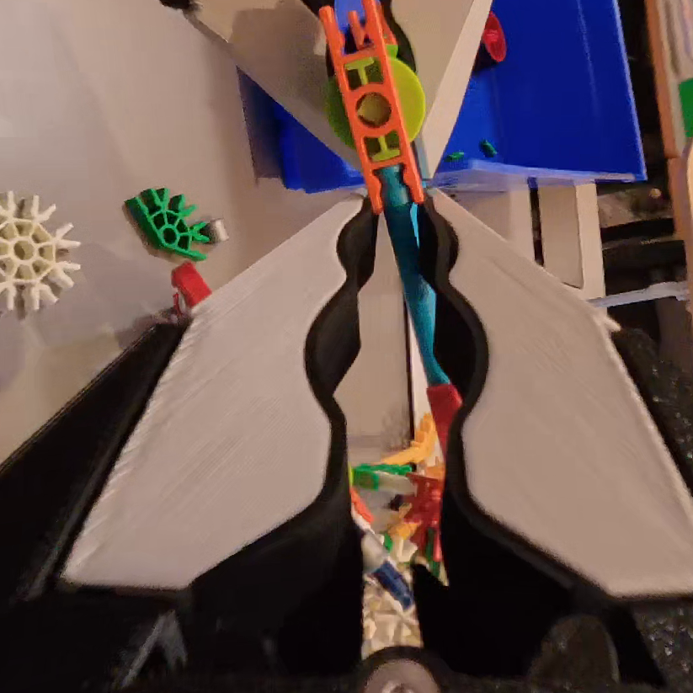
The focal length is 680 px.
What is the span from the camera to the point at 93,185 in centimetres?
24.7

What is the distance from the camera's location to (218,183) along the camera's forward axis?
0.291 metres

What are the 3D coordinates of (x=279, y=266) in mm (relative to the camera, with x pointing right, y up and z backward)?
(-10, 14, -108)

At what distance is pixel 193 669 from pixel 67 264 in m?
0.197

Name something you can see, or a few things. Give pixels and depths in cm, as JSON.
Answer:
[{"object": "blue bin", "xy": [559, 53], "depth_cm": 47.8}, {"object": "teal rod", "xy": [414, 297], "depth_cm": 13.4}]

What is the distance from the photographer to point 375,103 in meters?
0.121

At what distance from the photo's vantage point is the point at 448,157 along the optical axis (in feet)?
1.366

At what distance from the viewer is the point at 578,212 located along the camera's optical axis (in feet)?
2.098

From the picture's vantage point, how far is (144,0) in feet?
0.871

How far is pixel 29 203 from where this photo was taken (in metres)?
0.226

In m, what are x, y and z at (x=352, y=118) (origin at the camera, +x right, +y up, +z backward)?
(0.001, 0.043, -0.120)

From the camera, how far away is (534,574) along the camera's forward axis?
0.069 meters
